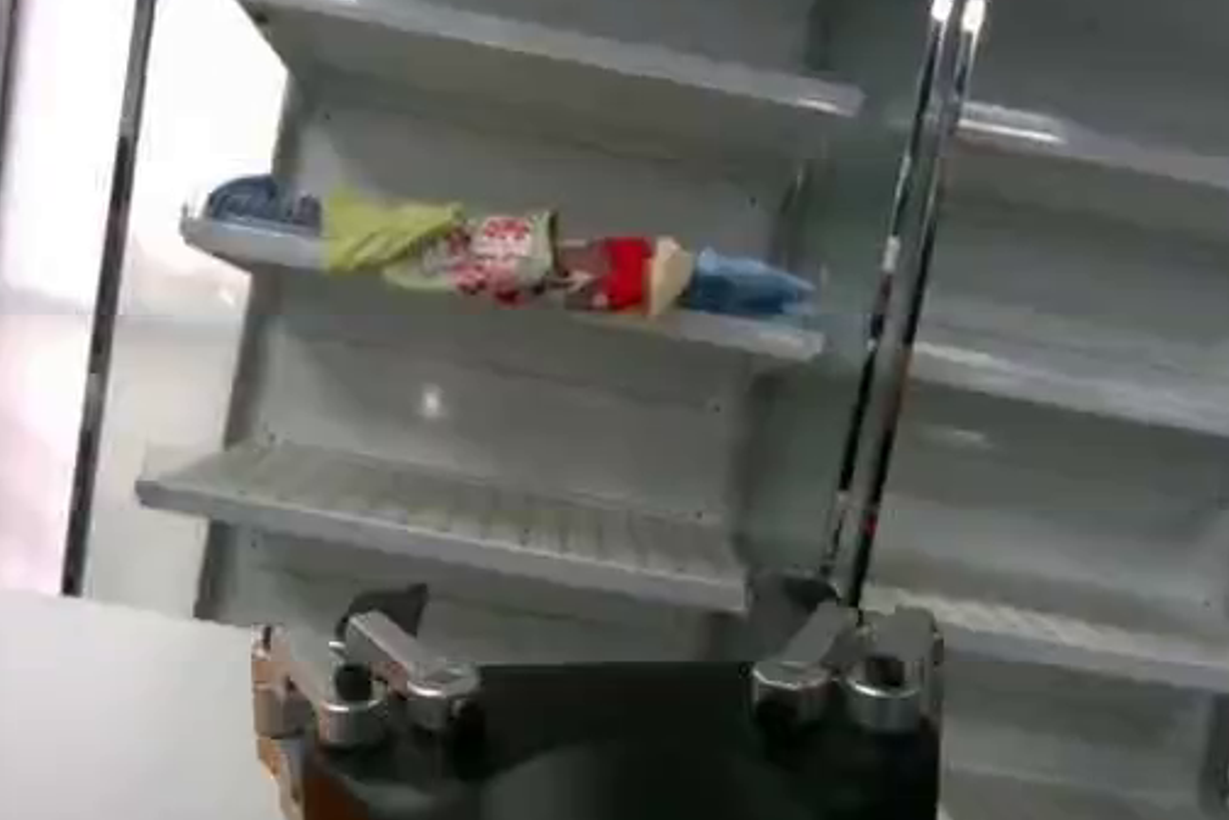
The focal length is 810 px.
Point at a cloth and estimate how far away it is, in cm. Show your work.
Position in the image: (376, 230)
Edges: (325, 230), (452, 230)
Apparent size = 452 − 325 = 127 px
Physical size ≈ 17.1 cm
Distance = focal length × physical size / apparent size = 810 × 17.1 / 127 = 109.1 cm
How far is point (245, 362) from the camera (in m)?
1.431
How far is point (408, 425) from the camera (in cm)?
145.6
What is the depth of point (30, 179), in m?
1.652
